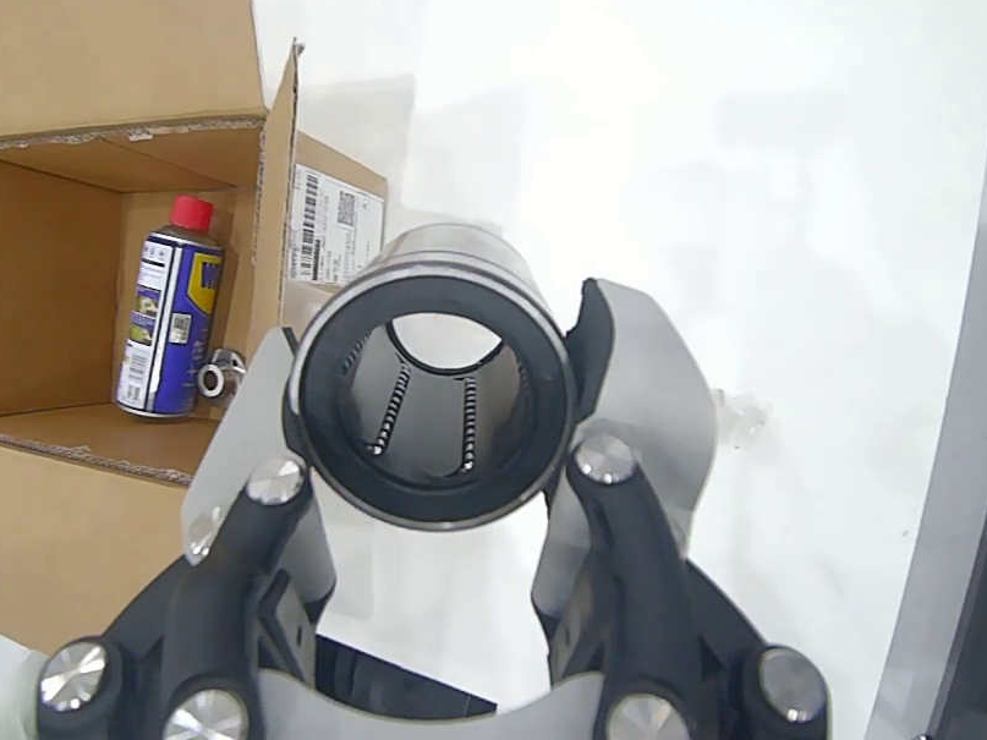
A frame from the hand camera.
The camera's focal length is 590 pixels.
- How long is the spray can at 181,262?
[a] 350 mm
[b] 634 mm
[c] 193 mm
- c
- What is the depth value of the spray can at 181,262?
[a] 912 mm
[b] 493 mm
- b
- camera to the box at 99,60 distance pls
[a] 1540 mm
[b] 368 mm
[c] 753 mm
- b
